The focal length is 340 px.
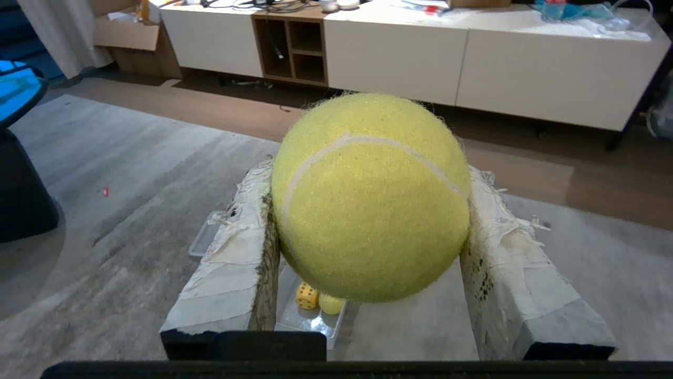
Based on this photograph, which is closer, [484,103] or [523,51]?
[523,51]

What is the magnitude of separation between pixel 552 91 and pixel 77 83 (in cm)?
256.0

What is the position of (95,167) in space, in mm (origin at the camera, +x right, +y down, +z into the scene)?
(-994, -112, 1391)

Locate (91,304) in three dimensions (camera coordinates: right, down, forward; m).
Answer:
(-0.650, 0.290, 0.899)

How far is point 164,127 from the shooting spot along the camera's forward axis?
1.606 metres

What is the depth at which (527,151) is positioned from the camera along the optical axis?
51.87 inches

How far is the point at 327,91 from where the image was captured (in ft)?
5.867

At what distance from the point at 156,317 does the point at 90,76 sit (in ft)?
6.681

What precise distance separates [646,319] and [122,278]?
1.345 m

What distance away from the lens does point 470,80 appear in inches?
51.21

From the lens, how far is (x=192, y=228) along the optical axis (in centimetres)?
109.2

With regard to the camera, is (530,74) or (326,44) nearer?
(530,74)

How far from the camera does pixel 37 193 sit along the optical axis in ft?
3.372

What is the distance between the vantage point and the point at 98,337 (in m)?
0.827

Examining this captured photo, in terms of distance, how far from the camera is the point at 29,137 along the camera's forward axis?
161.9cm

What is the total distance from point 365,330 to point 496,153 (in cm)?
89.4

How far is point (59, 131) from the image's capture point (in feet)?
5.379

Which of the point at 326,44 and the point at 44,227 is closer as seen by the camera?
the point at 44,227

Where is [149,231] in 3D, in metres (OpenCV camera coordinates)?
(-0.606, 0.118, 1.096)

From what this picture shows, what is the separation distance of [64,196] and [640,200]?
2.001 metres

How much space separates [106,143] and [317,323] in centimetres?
133.5
